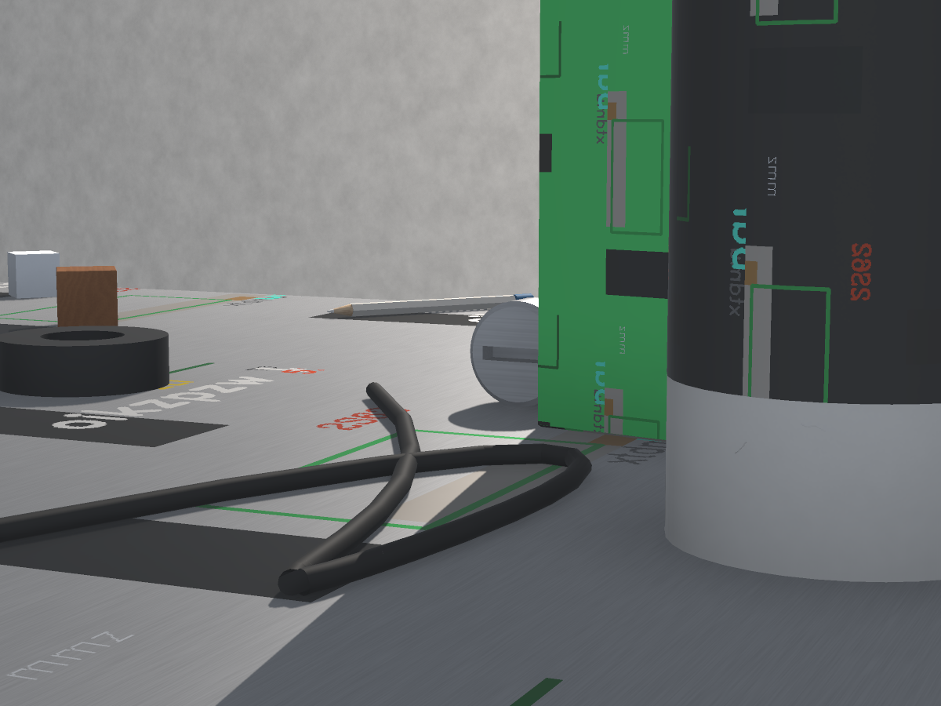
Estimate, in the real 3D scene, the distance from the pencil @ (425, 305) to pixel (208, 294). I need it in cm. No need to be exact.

17

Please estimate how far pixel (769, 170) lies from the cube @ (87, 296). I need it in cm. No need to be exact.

54

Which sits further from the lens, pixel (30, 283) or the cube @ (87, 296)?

pixel (30, 283)

